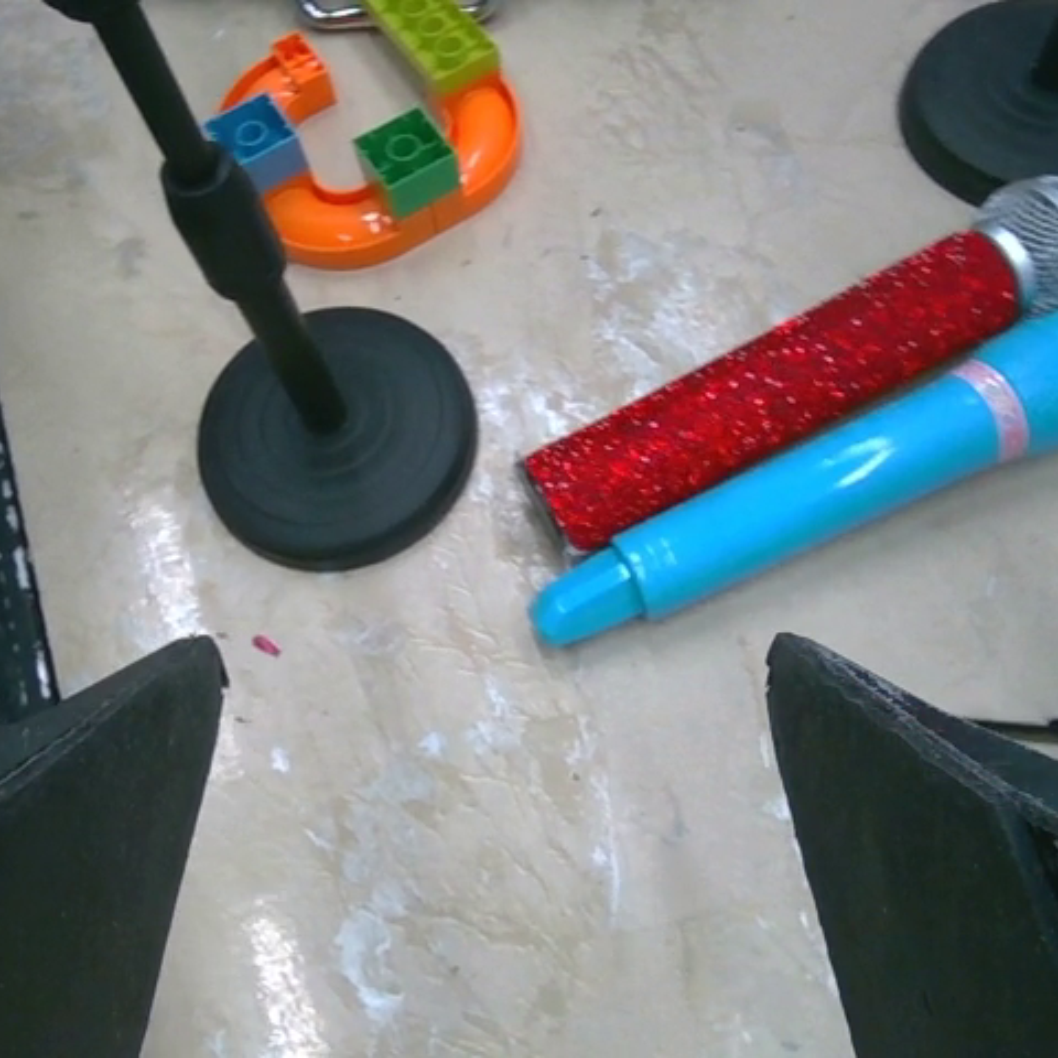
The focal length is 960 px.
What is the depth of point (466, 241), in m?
0.41
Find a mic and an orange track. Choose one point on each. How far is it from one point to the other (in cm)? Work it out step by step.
Mic: at (1003, 274), depth ≈ 33.2 cm
Orange track: at (340, 232), depth ≈ 40.4 cm
Offset across the image ≈ 24.6 cm
Depth offset = 40.4 − 33.2 = 7.2 cm
Straight-line distance = √(offset across the image² + depth offset²) = √(24.6² + 7.2²) = 25.6 cm
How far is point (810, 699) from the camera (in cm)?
12.9
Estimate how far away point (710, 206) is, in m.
0.40
